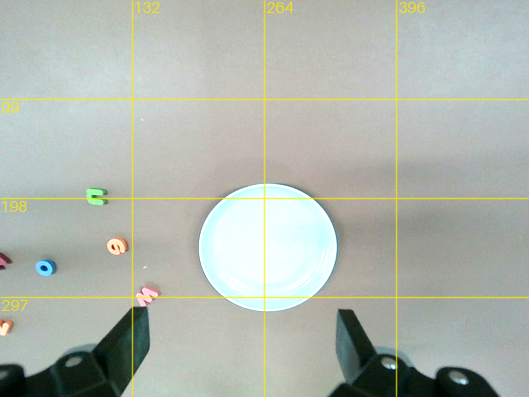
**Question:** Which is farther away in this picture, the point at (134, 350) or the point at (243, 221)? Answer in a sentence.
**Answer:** The point at (243, 221) is the farther one.

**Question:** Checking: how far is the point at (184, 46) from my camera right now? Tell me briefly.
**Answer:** About 41.5 cm from the camera.

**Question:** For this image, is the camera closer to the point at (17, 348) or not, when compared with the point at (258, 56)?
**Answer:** no

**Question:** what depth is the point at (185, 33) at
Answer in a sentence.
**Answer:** The camera is 41.1 cm from the point at (185, 33).

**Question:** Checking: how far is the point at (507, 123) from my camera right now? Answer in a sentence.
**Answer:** The camera is 43.9 cm from the point at (507, 123).

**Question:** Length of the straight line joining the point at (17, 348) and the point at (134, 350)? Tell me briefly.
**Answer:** About 57.7 cm, straight-line.

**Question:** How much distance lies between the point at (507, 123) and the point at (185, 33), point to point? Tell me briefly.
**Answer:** Approximately 45.3 cm.

